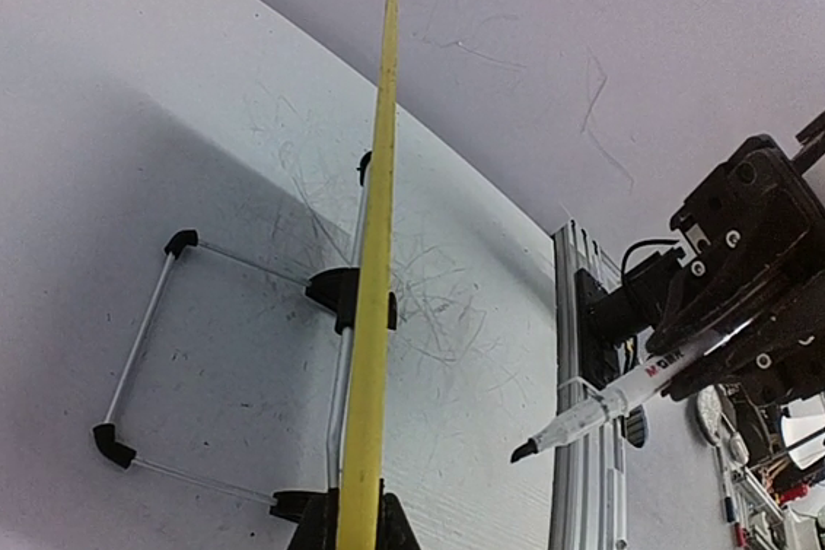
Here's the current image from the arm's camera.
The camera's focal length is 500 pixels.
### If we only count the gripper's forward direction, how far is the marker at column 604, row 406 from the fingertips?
~2.5 cm

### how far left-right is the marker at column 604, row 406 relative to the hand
Right: 6.4 cm

